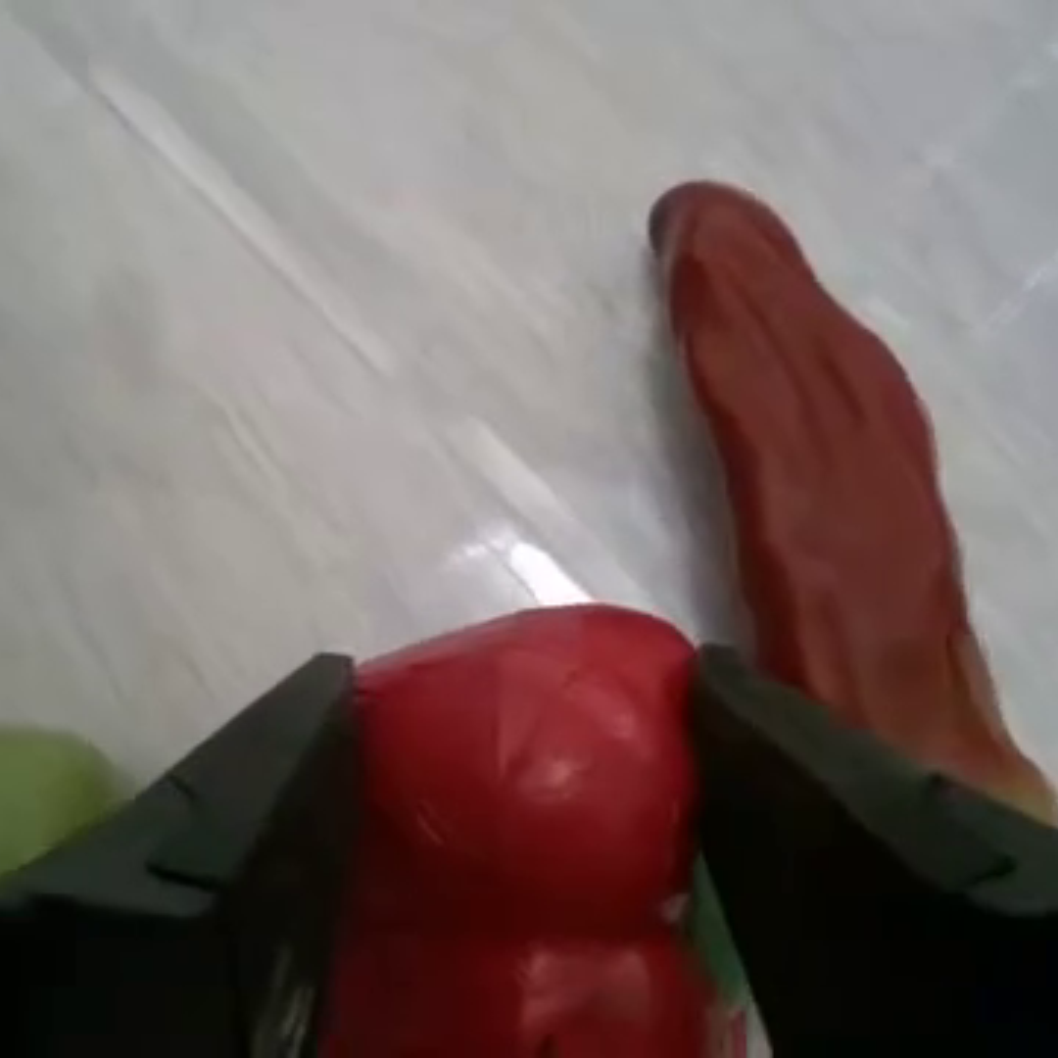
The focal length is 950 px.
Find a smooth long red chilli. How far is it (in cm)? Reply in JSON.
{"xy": [836, 504], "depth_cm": 13.6}
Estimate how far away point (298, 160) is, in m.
0.190
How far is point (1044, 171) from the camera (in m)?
0.177
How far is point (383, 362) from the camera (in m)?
0.177
